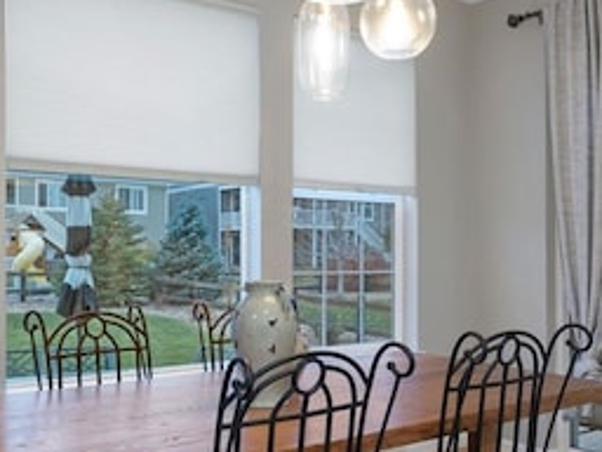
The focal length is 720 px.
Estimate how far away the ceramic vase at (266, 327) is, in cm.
214.6
